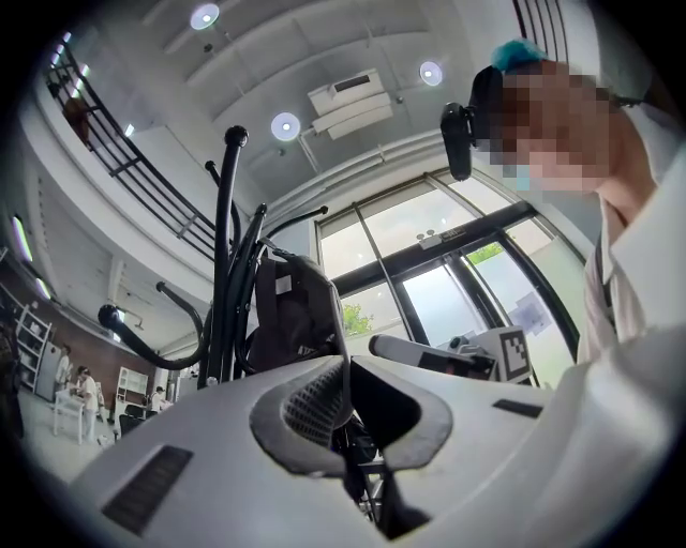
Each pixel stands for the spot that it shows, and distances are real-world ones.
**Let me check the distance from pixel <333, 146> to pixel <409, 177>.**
1.81 m

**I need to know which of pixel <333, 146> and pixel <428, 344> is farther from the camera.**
pixel <333, 146>

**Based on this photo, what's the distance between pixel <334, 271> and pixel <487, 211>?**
2.67 m

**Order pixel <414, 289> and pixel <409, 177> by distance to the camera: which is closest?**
pixel <414, 289>

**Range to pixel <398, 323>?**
1.68 m

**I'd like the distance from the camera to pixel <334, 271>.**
2.53 m

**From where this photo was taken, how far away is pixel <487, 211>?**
2.01 m

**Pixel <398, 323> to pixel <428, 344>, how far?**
0.38 m

